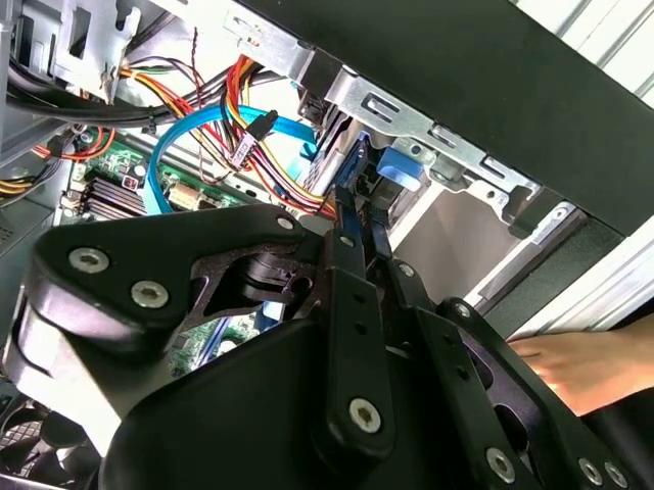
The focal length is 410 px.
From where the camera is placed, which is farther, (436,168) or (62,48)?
(62,48)

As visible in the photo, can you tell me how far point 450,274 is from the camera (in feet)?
0.758

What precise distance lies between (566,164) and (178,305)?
13.0 centimetres

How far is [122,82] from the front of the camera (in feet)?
0.923

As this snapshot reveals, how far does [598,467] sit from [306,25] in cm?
12.7

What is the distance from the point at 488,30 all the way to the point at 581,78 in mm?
33

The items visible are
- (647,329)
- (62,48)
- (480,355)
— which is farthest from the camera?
(647,329)

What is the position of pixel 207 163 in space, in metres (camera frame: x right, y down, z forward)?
(-0.092, -0.062, 0.316)

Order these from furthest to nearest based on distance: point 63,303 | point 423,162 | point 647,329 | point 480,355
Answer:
point 647,329
point 423,162
point 480,355
point 63,303

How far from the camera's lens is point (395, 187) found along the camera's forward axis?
0.164 m

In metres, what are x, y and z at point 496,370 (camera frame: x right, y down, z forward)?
(0.043, 0.032, 0.102)

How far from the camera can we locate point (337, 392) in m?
0.065

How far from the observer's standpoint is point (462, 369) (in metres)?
0.086

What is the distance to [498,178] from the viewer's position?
0.143m

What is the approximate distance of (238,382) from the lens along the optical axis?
6.8 cm

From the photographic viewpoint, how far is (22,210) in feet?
1.081

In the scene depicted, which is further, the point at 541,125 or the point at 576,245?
the point at 576,245

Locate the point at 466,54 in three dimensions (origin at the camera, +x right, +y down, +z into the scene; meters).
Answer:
(0.041, -0.055, 0.117)

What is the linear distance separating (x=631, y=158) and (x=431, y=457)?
122mm

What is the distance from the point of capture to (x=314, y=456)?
6.2cm

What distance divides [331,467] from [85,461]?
37.3 centimetres

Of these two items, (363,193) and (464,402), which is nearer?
(464,402)

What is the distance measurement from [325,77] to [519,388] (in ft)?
0.336
